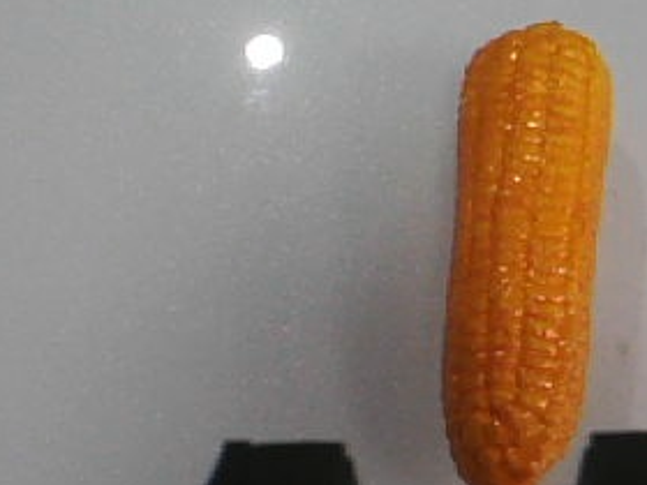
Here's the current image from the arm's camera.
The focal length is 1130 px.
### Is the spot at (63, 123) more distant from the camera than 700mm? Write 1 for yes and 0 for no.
0

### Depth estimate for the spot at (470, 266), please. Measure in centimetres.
29.8cm from the camera.

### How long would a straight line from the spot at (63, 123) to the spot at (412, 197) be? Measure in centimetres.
That's roughly 11.8cm.

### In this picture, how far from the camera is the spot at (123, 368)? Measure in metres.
The camera is 0.347m from the spot at (123, 368).

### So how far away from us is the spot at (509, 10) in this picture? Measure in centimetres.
Close to 37.0cm.

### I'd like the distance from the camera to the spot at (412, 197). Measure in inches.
The spot at (412, 197) sits about 13.9in away.

